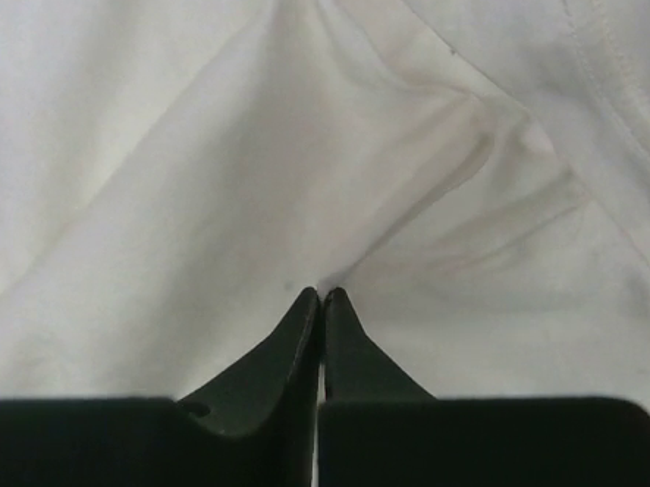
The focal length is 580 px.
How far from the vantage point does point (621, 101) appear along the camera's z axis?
140 mm

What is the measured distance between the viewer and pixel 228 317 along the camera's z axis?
17.4cm

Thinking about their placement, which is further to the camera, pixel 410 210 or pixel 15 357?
pixel 15 357

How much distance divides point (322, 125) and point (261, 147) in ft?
0.06

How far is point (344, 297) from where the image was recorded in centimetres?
14.2

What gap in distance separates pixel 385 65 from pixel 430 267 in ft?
0.18

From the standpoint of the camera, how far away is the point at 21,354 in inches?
6.78

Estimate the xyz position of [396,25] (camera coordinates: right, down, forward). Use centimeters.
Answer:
(1.8, -5.5, 14.3)

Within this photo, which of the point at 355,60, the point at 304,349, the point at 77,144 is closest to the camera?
the point at 304,349

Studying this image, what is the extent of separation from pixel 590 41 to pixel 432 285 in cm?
7.5

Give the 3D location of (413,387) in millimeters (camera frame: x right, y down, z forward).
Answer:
(13, 22, 87)

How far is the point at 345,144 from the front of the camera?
6.08 inches

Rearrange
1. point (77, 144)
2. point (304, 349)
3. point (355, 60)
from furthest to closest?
point (77, 144) > point (355, 60) > point (304, 349)

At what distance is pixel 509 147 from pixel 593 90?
0.03m

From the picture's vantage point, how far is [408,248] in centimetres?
16.0

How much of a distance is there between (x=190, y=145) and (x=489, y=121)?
0.259ft

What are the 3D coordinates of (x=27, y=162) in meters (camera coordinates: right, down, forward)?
(-0.088, -0.024, 0.171)

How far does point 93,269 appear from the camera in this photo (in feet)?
0.54

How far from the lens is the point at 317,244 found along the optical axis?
0.16 metres

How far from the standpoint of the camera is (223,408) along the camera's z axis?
0.08 m

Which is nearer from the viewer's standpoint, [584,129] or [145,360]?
[584,129]

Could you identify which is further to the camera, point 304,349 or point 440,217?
point 440,217
